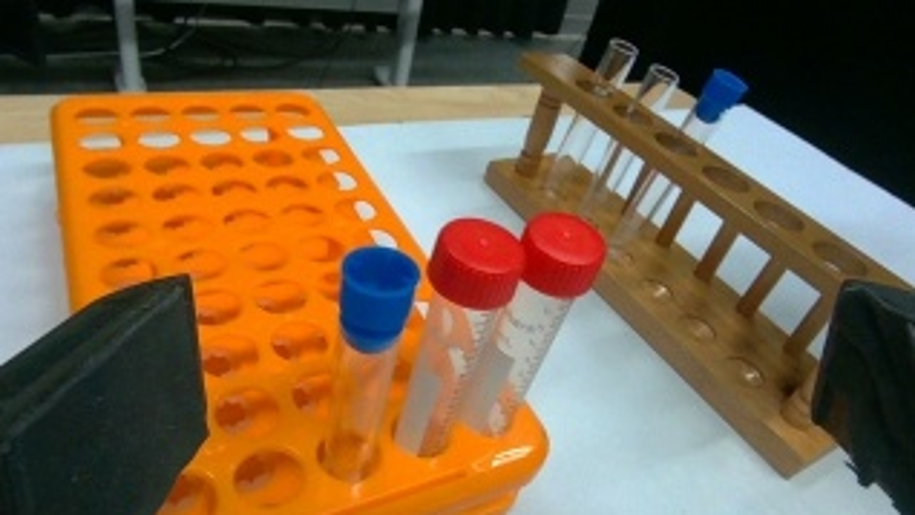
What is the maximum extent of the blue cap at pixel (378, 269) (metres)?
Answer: 0.022 m.
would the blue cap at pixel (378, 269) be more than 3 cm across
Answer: No.
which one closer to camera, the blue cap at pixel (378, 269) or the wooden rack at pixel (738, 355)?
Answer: The blue cap.
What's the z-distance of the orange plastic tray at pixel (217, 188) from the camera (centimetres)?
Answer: 25.9 cm.
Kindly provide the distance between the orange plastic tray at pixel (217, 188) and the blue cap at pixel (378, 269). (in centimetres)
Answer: 15.5 cm.
